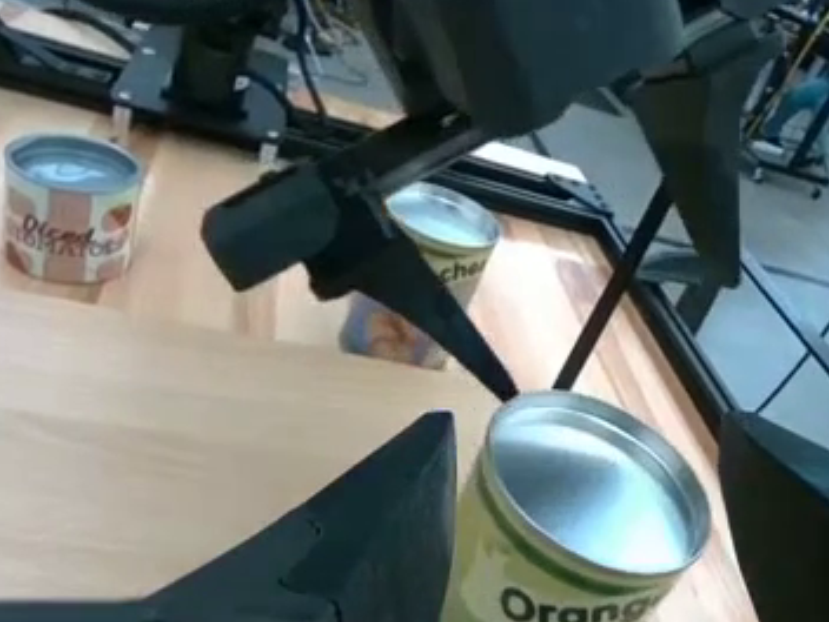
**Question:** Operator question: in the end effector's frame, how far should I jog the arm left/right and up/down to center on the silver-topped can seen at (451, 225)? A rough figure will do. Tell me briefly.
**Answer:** Shift 5 centimeters left and 5 centimeters down.

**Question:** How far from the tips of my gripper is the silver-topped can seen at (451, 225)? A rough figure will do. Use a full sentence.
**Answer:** Measured from the fingertips, the silver-topped can seen at (451, 225) is 32 centimeters away.

